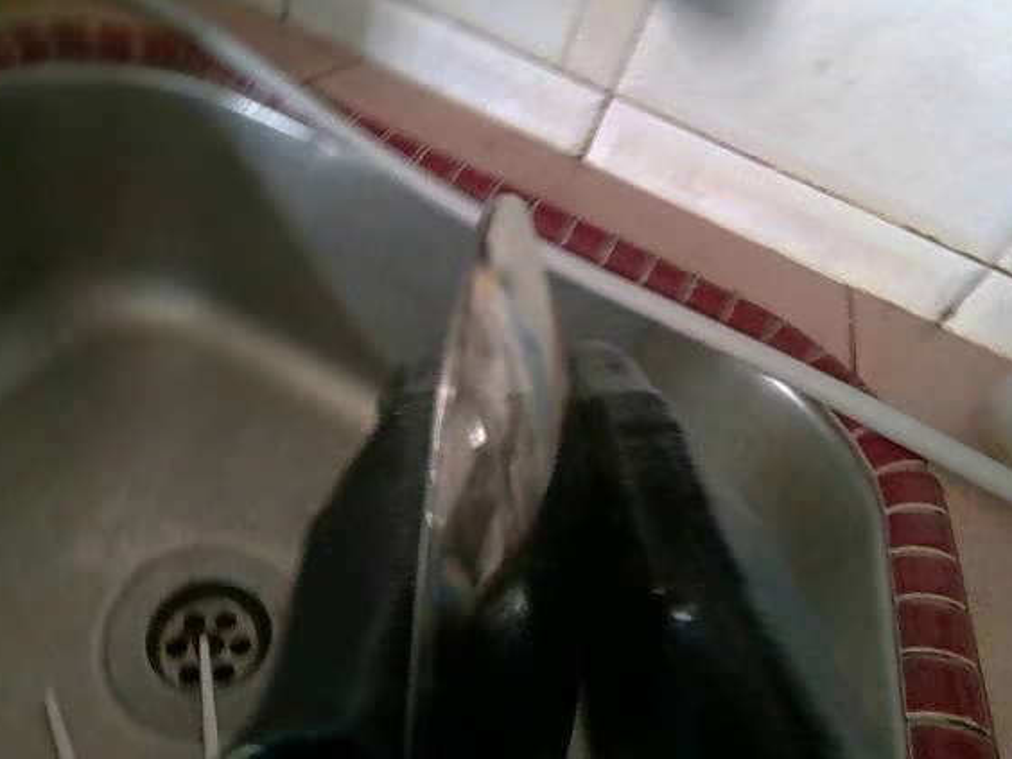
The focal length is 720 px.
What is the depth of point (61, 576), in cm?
29.6
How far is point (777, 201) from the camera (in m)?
0.338
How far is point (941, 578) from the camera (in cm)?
21.1
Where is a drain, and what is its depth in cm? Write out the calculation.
Pixel: (218, 610)
Edges: (148, 636), (270, 636)
Apparent size = 270 − 148 = 122 px
True size ≈ 4.8 cm
Depth = focal length × true size ÷ apparent size = 720 × 4.8 ÷ 122 = 28.3 cm
